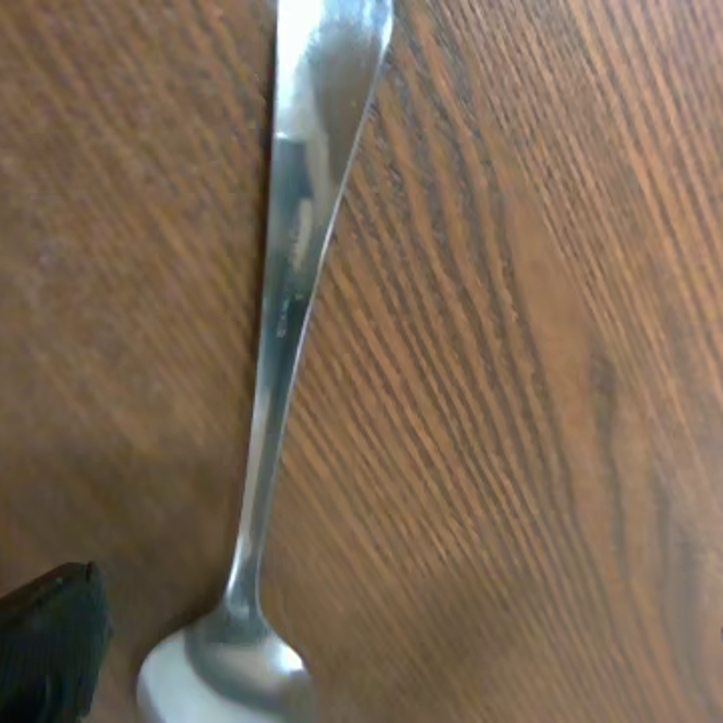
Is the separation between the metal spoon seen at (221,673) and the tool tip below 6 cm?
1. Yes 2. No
2. No

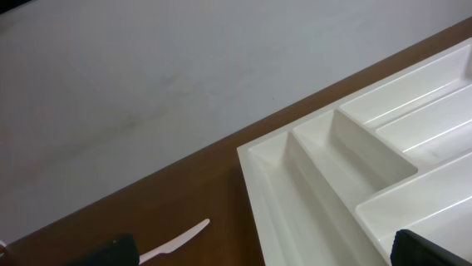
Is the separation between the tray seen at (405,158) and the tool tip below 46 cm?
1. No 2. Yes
2. Yes

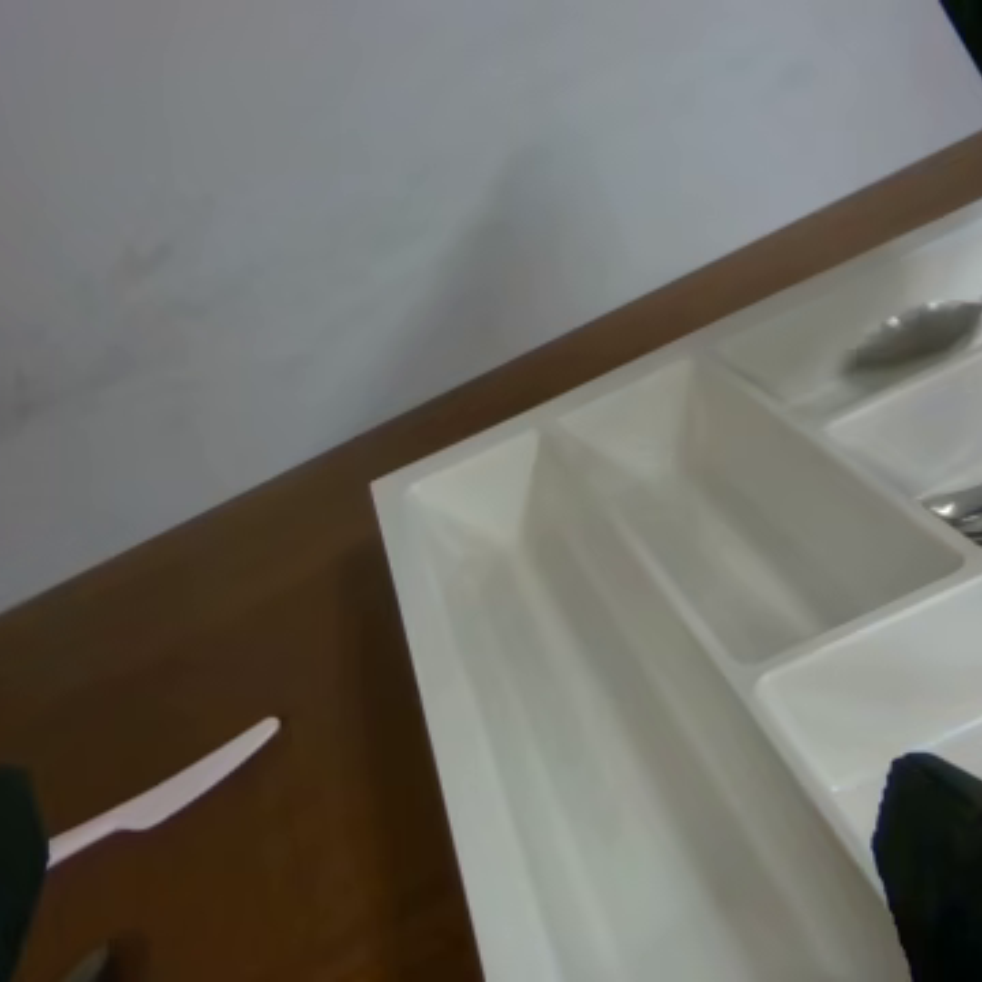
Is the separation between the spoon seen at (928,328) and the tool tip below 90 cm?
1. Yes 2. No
1. Yes

